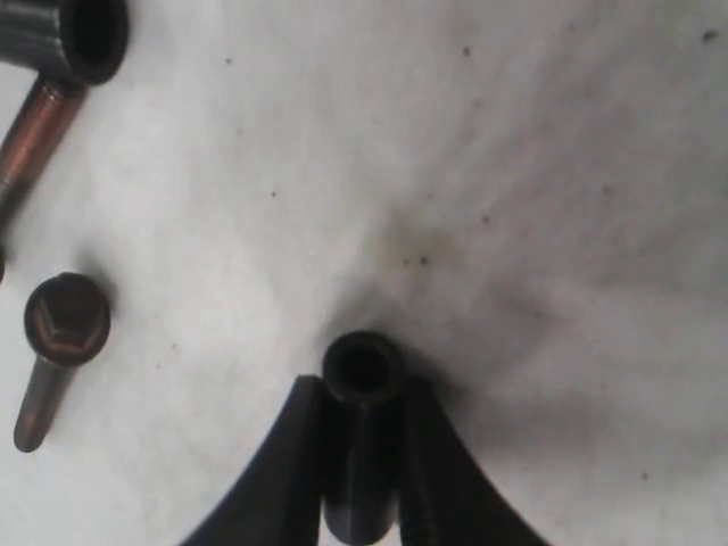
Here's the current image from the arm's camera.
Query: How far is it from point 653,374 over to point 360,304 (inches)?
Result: 2.1 in
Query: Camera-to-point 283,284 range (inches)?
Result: 4.6 in
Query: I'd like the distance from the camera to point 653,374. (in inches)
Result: 3.7 in
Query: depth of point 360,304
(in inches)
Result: 4.3 in
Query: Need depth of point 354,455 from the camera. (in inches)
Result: 3.9 in
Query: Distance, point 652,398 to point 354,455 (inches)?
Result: 2.0 in
